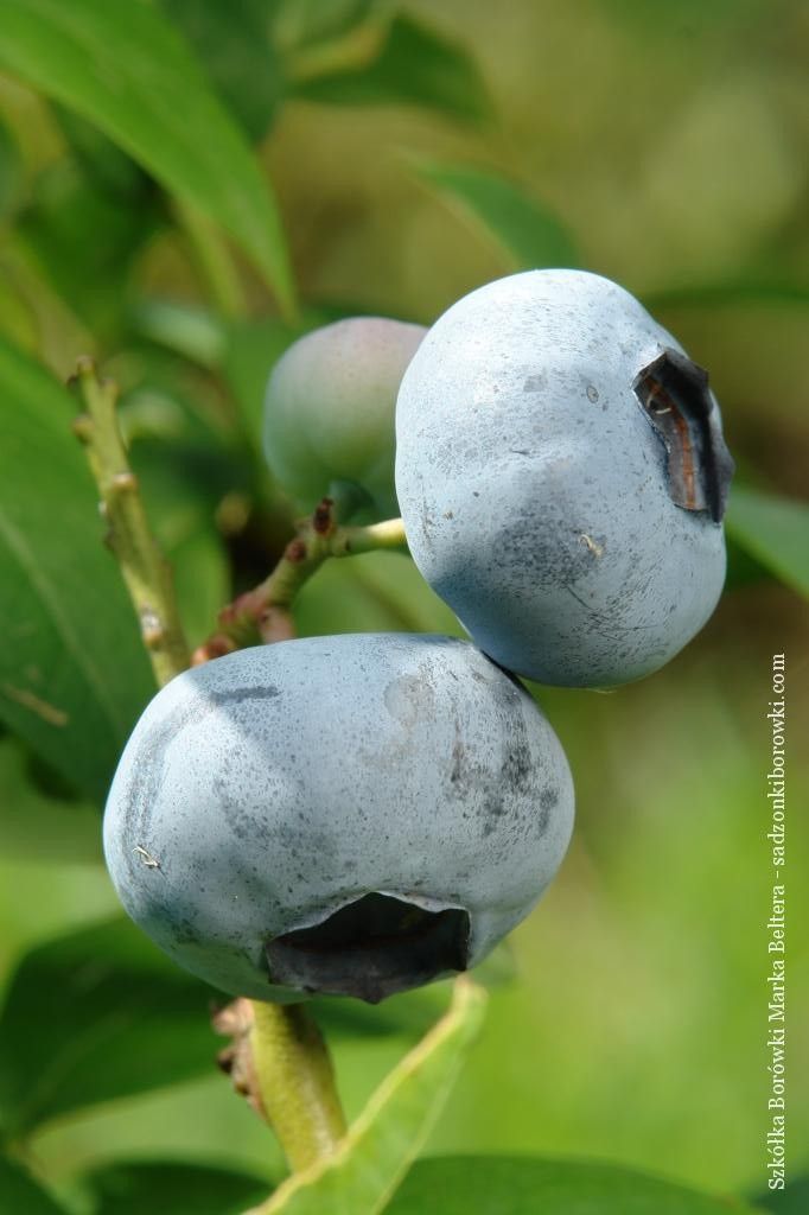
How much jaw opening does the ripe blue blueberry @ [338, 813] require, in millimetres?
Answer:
17mm
